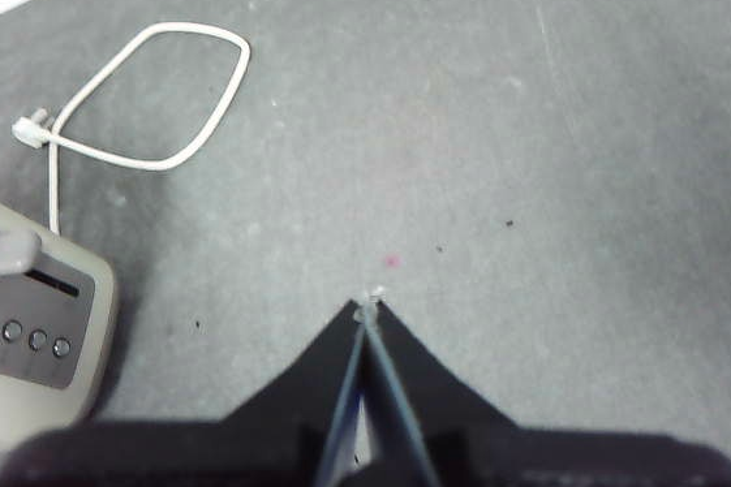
Q: Along the gripper's pointing direction, how far is the fingertip plane from the button at column 61, row 345?
A: Around 21.8 cm to go.
Q: Give the horizontal offset in the image from the fingertips to the button at column 61, row 345.
A: About 20.9 cm to the left, I think.
